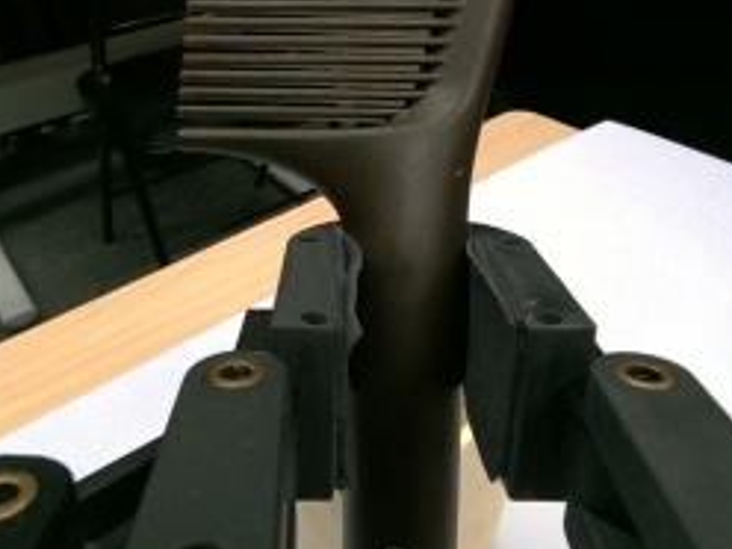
For this image, determine the depth of the comb near (405, 146). 9.6 cm
So how far away from us is the surface at (352, 190) in this picture? 9.8 cm
Looking at this photo, is the surface at (518, 482) farther from the camera than the surface at (157, 190)? No
Is distance camera to the surface at (63, 54) smaller than 78 cm? No
Depth to the surface at (234, 184), please. 176.0 cm
Depth of the surface at (42, 113) from the viewer? 153.7 cm
Please tell me the depth of the surface at (143, 323) as seen from the camera. 41.9 cm
